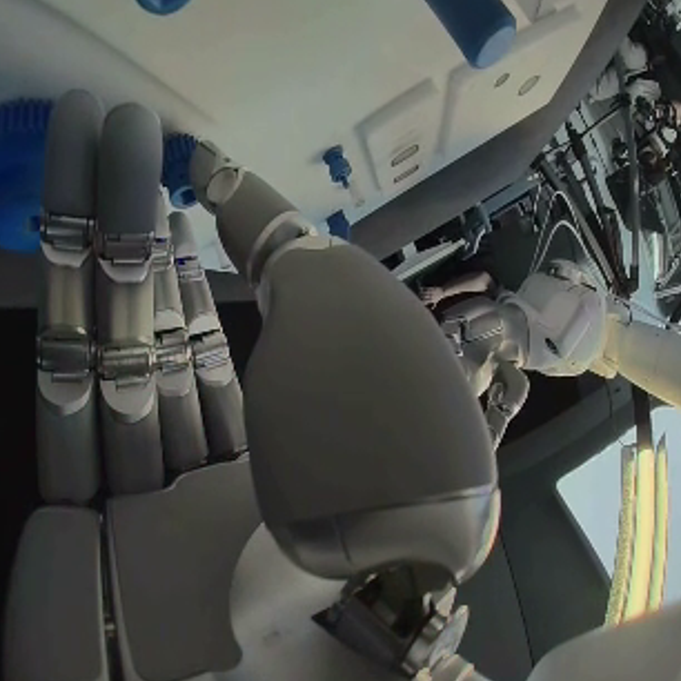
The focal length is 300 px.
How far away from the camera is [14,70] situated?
0.104ft

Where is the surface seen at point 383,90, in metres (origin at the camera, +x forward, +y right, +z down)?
(0.138, 0.029, -0.104)

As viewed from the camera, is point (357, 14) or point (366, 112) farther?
point (366, 112)

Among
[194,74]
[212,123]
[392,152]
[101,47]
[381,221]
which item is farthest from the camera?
[381,221]

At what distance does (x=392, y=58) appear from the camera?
4.60 inches

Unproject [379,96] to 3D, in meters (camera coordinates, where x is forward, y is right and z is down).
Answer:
(0.142, 0.027, -0.103)

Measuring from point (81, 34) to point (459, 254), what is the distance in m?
1.701

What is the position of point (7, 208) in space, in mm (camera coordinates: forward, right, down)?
(50, -104, -31)

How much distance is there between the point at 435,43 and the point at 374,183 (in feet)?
0.443

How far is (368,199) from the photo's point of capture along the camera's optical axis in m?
0.281

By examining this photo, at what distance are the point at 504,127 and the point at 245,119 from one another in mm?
279

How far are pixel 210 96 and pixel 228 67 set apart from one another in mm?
12

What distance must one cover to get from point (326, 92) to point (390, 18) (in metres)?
0.040

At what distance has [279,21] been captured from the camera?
0.067 meters

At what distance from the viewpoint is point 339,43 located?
90mm

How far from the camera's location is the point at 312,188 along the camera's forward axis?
205mm

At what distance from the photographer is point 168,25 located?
0.048m

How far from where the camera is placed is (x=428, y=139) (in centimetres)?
20.5

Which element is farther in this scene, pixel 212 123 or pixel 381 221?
pixel 381 221

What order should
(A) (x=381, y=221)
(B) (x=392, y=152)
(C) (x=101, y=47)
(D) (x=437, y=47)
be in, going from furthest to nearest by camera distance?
(A) (x=381, y=221)
(B) (x=392, y=152)
(D) (x=437, y=47)
(C) (x=101, y=47)

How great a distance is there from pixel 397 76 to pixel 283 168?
77 mm

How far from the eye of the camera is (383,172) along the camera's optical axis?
0.222m

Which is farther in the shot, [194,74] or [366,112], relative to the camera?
[366,112]
